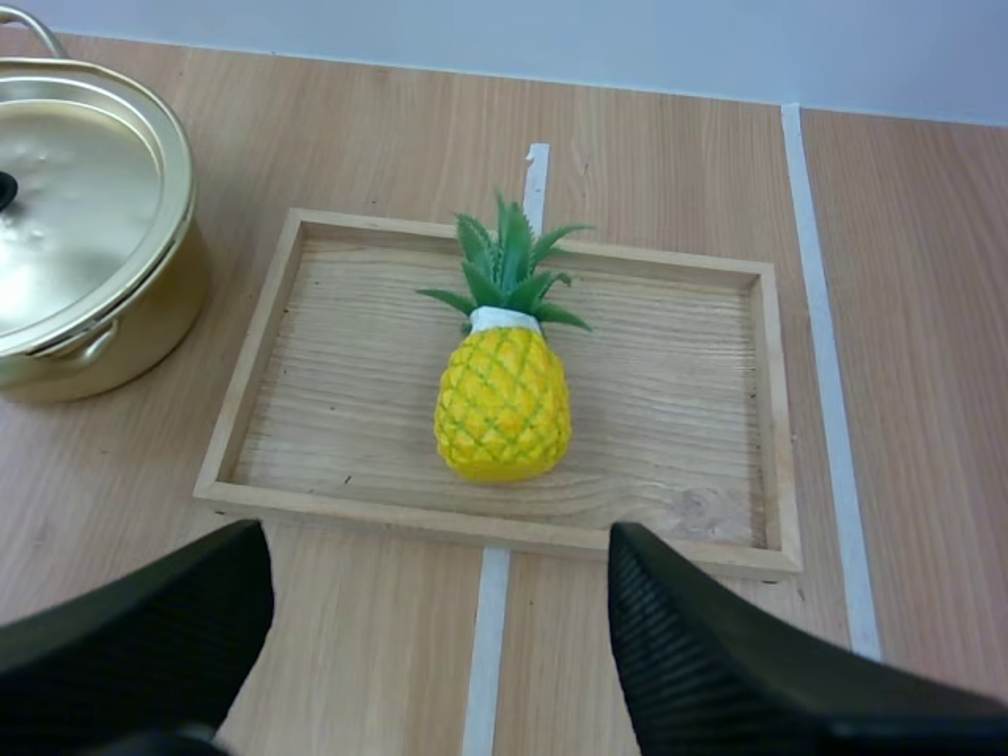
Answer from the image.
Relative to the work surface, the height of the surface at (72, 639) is 213mm.
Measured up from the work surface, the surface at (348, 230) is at 21mm.
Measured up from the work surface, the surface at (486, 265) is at 57mm.
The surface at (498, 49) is 19mm above the work surface.
